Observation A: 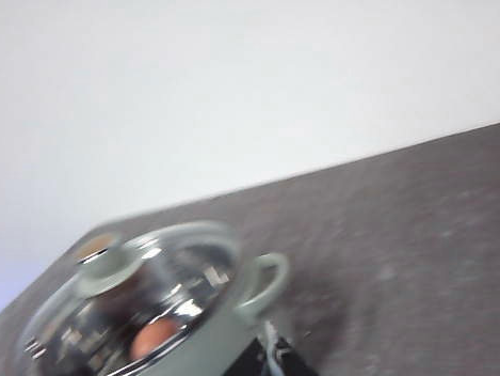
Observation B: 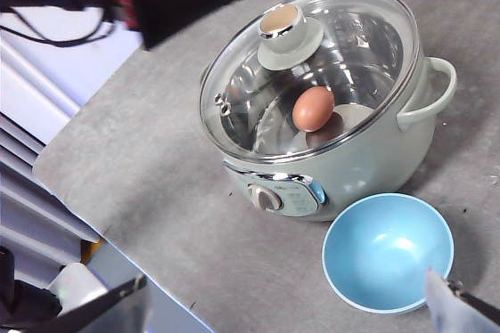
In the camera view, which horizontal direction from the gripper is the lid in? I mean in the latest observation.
Right.

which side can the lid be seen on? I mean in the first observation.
Left.

